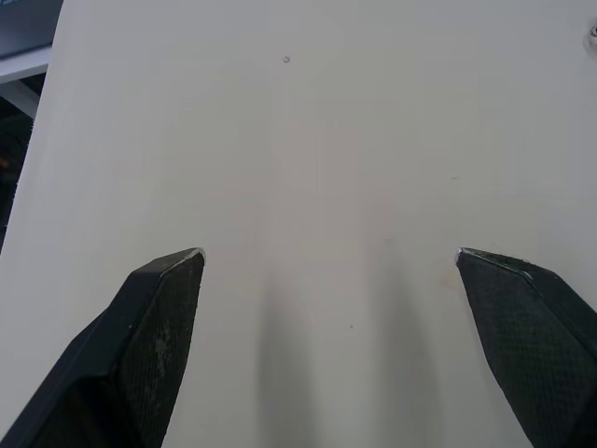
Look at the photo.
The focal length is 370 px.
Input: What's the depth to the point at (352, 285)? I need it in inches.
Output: It's 5.1 in away.
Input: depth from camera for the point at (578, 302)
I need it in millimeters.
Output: Estimated at 65 mm.
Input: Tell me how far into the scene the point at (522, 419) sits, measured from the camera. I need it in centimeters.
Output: 7.1 cm, roughly.
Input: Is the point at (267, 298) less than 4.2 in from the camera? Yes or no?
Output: No
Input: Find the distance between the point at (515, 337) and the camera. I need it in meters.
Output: Approximately 0.074 m.
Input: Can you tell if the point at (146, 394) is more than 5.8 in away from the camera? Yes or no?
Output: No
